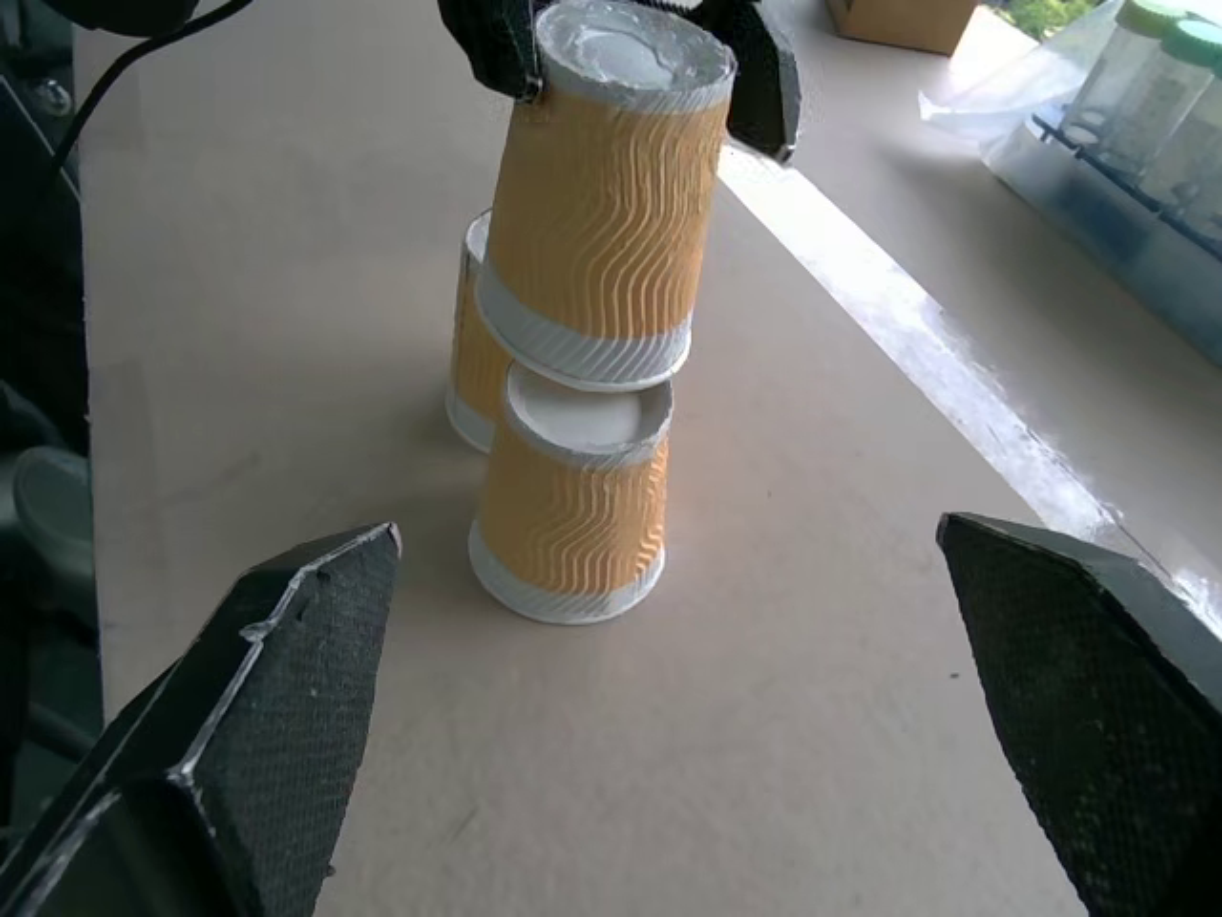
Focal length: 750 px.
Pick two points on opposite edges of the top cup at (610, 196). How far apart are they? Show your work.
Real size ≈ 5.8 cm
Opposite edges: (498, 178), (707, 213)
Apparent size = sqrt((707 - 498)^2 + (213 - 178)^2) = 212 px
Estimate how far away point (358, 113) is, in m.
0.47
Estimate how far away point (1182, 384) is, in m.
0.40
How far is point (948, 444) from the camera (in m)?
0.35
